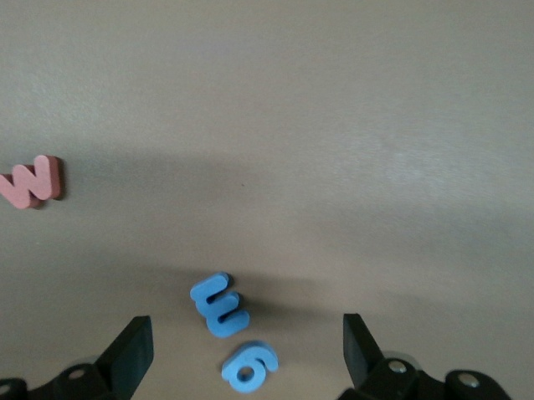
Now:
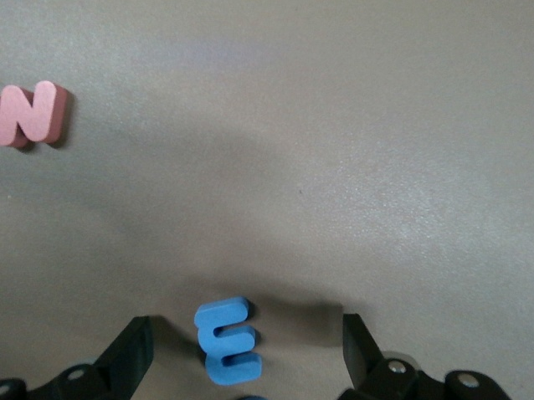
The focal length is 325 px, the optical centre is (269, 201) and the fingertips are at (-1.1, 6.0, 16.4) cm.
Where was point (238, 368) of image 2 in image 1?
[231, 323]
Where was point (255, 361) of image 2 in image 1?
[243, 315]
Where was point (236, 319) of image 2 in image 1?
[220, 288]
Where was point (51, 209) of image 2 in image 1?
[69, 244]
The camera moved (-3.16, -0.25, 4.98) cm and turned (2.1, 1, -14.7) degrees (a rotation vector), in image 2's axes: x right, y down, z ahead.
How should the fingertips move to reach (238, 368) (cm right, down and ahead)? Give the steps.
In image 1: (231, 323)
Lens distortion: small
Corrected for the turn = (231, 323) rotated by (-2.1, -1, 14.7) degrees = (193, 322)
Disparity in y = 322 - 368 = -46 px
Pixels from centre = 322 - 201 = 121 px
Depth = (focal length * move down - pixels from centre * move ahead) / disparity = (325 * (-0.25) - 121 * 4.98) / (-46) = (-81.25 - 602.58) / (-46) = -683.83 / (-46) = 14.9 cm
Right of the camera = (x - centre x) * depth / focal length = (238 - 269) * 14.9 / 325 = -1.4 cm
Down from the camera = (y - centre y) * depth / focal length = (368 - 201) * 14.9 / 325 = 7.7 cm
From the fingertips = (right, down, depth) - fingertips = (-1.4, 7.7, 14.9) - (-1.1, 6.0, 16.4) = (-0.3, 1.7, -1.5) cm
Would closing now pinch that exact spot? maybe
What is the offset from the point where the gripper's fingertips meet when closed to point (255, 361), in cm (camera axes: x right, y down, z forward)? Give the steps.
In image 1: (243, 315)
Lens distortion: small
Corrected for the turn = (243, 315) rotated by (-2.1, -1, 14.7) degrees = (207, 317)
Disparity in x = 207 - 255 = -48 px
Pixels from centre = 207 - 269 = -62 px
Depth = (focal length * move right - pixels from centre * move ahead) / disparity = (325 * (-3.16) - (-62) * 4.98) / (-48) = (-1027 - (-308.76)) / (-48) = -718.24 / (-48) = 15.0 cm
Right of the camera = (x - centre x) * depth / focal length = (255 - 269) * 15.0 / 325 = -0.6 cm
Down from the camera = (y - centre y) * depth / focal length = (361 - 201) * 15.0 / 325 = 7.4 cm
From the fingertips = (right, down, depth) - fingertips = (-0.6, 7.4, 15.0) - (-1.1, 6.0, 16.4) = (0.5, 1.4, -1.4) cm
Would closing now pinch that exact spot? maybe
